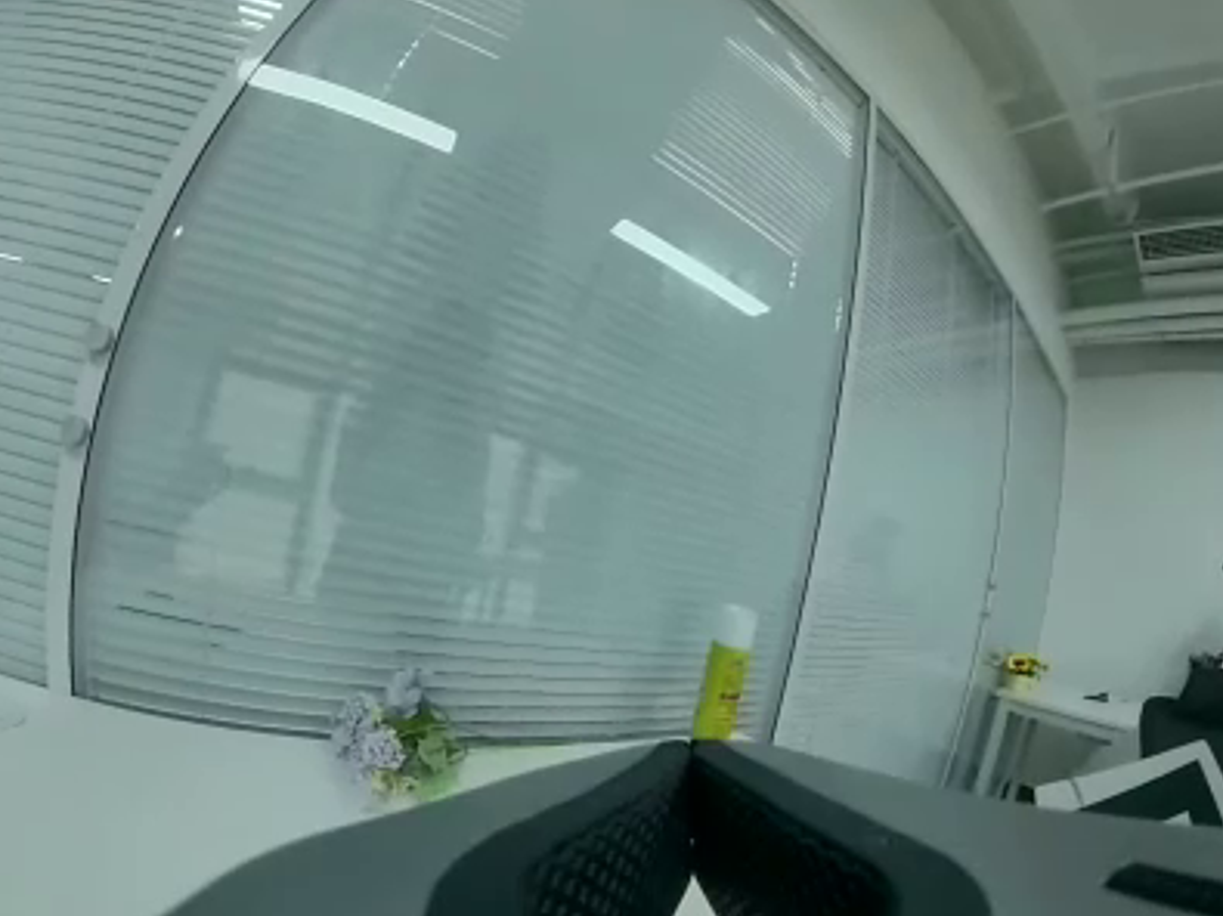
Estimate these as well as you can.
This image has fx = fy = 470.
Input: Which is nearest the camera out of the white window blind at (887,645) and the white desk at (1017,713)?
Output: The white window blind.
